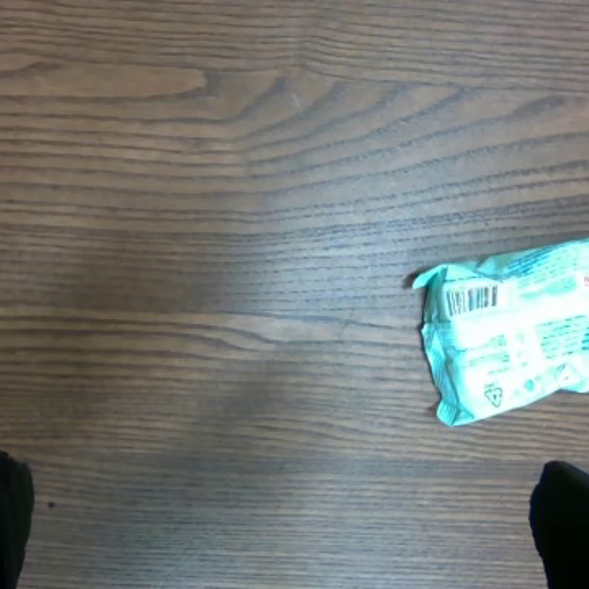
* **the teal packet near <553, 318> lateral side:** right
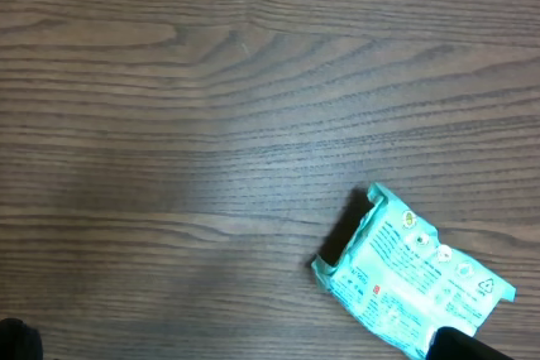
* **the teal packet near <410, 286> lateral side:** right
